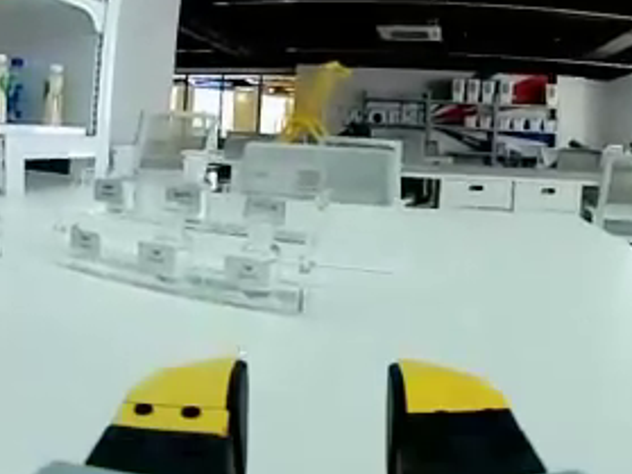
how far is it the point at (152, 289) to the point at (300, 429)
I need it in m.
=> Close to 0.302 m.
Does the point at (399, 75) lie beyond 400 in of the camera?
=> Nope
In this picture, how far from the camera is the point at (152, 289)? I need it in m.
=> Around 0.533 m.
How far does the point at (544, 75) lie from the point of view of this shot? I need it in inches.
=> Approximately 205.1 in.
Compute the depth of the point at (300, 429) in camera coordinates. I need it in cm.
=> That's 29.7 cm.
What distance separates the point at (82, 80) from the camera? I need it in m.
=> I'd say 1.218 m.
